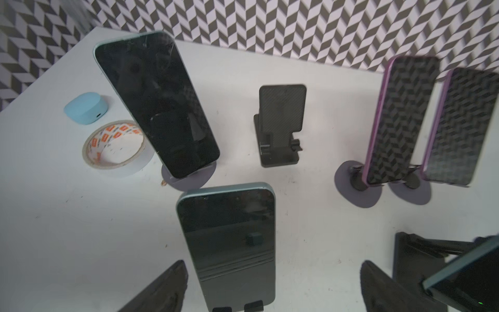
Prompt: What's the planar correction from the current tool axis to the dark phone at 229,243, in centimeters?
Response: left by 3.1; down by 3.0

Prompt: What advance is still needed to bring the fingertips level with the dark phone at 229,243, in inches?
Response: 1.8

